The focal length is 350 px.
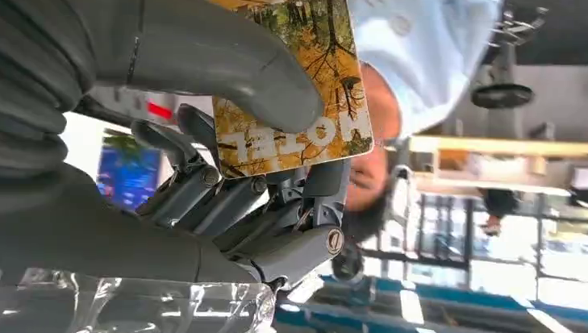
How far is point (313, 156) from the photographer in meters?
0.121

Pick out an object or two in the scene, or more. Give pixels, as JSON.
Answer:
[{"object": "card", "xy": [330, 61]}]

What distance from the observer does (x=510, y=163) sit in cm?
258.2

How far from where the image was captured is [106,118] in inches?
47.26

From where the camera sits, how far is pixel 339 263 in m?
1.989

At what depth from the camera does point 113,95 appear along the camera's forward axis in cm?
125.4

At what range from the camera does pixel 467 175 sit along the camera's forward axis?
262.8 cm
